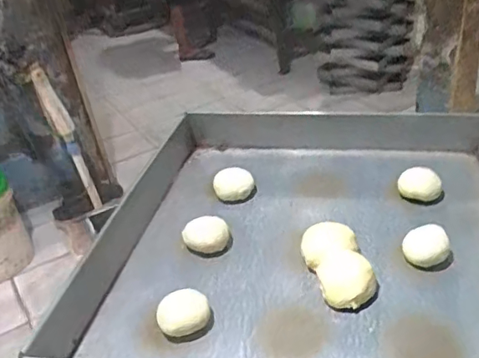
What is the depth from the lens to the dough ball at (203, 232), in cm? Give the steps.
Opposite edges: (181, 235), (230, 235)
True span across the view: about 5.9 cm
Span in the image = 230 - 181 = 49 px
Focal length: about 530 px
Distance = focal length * true span / span in the image = 530 * 5.9 / 49 = 63.8 cm
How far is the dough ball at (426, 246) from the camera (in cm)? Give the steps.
Opposite edges: (401, 246), (450, 246)
True span across the view: about 5.5 cm
Span in the image = 450 - 401 = 49 px
Distance = focal length * true span / span in the image = 530 * 5.5 / 49 = 59.5 cm
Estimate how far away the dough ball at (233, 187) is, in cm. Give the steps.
Opposite edges: (212, 185), (255, 185)
True span across the view: about 5.8 cm
Span in the image = 255 - 212 = 43 px
Distance = focal length * true span / span in the image = 530 * 5.8 / 43 = 71.5 cm
